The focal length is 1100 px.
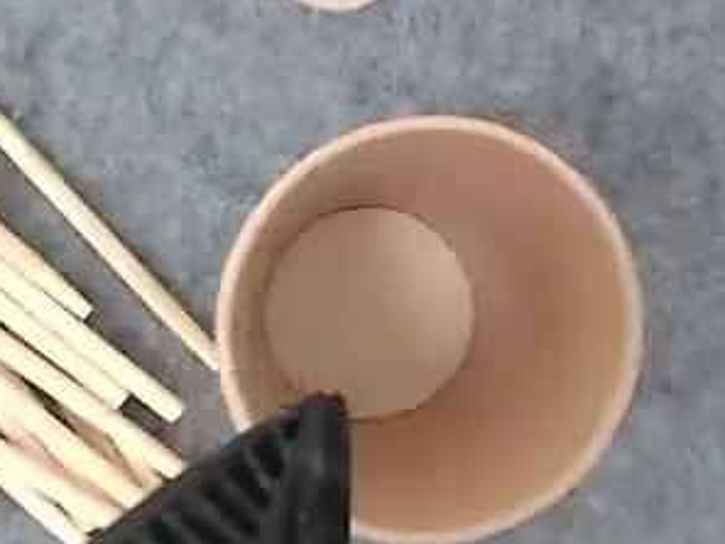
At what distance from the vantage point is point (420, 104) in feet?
0.94

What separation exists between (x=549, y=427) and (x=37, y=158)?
13.8cm

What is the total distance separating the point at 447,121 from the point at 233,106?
0.10 metres

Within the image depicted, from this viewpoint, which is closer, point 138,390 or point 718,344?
point 138,390

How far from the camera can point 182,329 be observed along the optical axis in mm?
273

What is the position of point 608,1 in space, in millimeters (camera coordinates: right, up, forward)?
(67, 74, 295)

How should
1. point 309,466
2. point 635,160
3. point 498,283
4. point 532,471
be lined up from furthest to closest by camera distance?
point 635,160 > point 498,283 > point 532,471 > point 309,466

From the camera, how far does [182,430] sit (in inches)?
10.88

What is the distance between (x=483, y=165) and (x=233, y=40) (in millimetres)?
98

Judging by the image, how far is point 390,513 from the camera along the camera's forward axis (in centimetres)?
20.0

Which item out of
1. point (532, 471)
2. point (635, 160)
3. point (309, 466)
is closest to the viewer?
point (309, 466)

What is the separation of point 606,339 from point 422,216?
76 millimetres

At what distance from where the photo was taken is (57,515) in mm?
268

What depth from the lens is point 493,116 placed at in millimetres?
290

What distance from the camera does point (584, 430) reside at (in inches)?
8.02

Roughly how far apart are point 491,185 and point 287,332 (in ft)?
0.25

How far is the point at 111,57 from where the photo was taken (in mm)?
276

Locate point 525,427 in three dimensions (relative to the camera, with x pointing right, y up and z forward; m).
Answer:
(0.034, -0.032, 0.227)

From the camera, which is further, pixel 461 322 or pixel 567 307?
pixel 461 322

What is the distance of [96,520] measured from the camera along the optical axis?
26.4 centimetres

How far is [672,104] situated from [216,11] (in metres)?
0.12

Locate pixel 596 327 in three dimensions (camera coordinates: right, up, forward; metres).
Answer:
(0.046, -0.011, 0.213)

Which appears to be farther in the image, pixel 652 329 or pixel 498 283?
pixel 652 329
